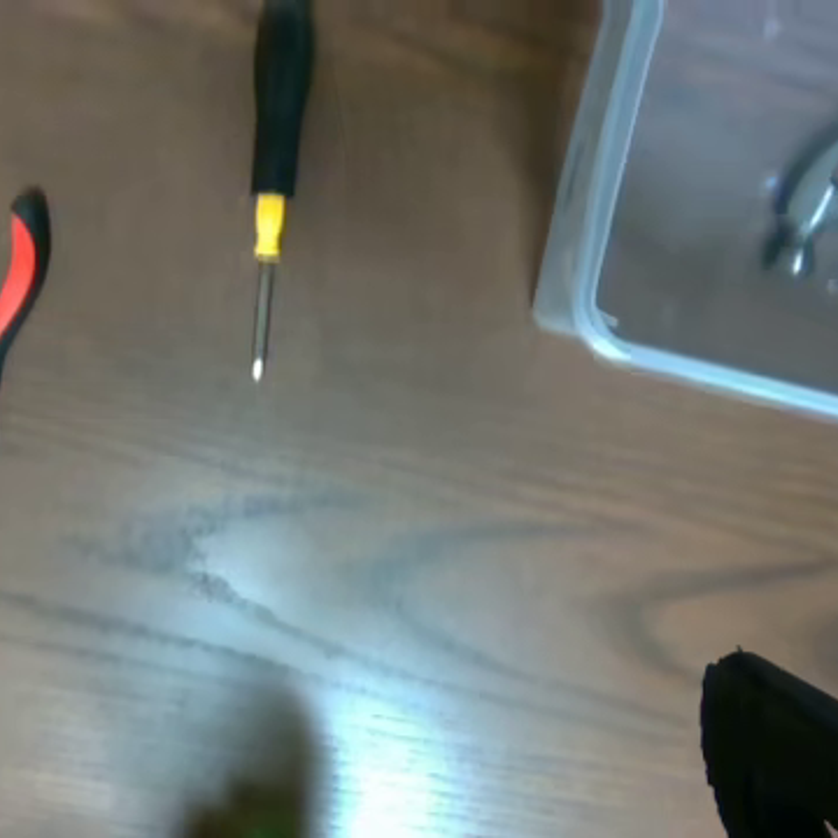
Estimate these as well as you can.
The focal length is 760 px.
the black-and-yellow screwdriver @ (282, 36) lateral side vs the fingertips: left
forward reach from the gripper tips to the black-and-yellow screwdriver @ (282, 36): 26.9 centimeters
